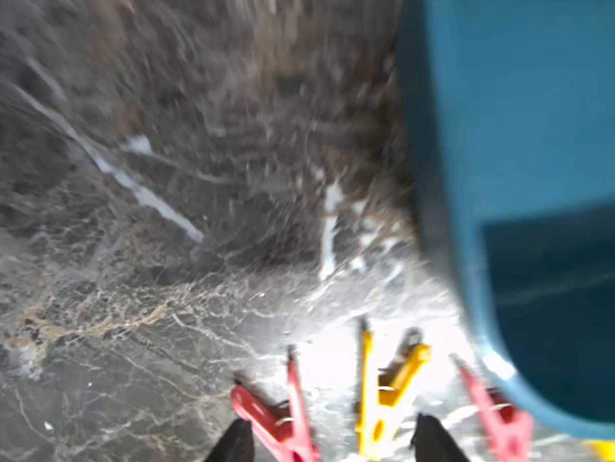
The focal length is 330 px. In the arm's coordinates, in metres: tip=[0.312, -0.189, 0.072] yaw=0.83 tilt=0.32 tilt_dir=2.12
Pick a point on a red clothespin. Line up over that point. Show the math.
Red clothespin: pixel (283, 435)
Going straight down, the gripper lands at: (317, 338)
Error right in the picture: about -0.015 m
Error up in the picture: about -0.040 m
Picture right, in the arm's axes = (cos(yaw), sin(yaw)) = (cos(0.83), sin(0.83)) = (0.675, 0.738)
Picture up, in the arm's axes = (-sin(yaw), cos(yaw)) = (-0.738, 0.675)
Move = error right * picture right + error up * picture up = -0.015 * (0.675, 0.738) + (-0.040) * (-0.738, 0.675) = (0.019, -0.038) m
New position = tip + move = (0.312, -0.189) + (0.019, -0.038) = (0.331, -0.227) m
Distance to move = sqrt(0.019^2 + (-0.038)^2) = 0.042 m
Already lined up (within 0.02 m)? 0.042 >= 0.02, so no
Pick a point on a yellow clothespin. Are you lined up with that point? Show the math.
Yellow clothespin: pixel (385, 402)
Going straight down, the gripper lands at: (317, 338)
Error right in the picture: about 0.030 m
Error up in the picture: about -0.025 m
Picture right, in the arm's axes = (cos(yaw), sin(yaw)) = (cos(0.83), sin(0.83)) = (0.675, 0.738)
Picture up, in the arm's axes = (-sin(yaw), cos(yaw)) = (-0.738, 0.675)
Move = error right * picture right + error up * picture up = 0.030 * (0.675, 0.738) + (-0.025) * (-0.738, 0.675) = (0.039, 0.005) m
New position = tip + move = (0.312, -0.189) + (0.039, 0.005) = (0.351, -0.184) m
Distance to move = sqrt(0.039^2 + 0.005^2) = 0.039 m
Lined up (within 0.02 m)? 0.039 >= 0.02, so no
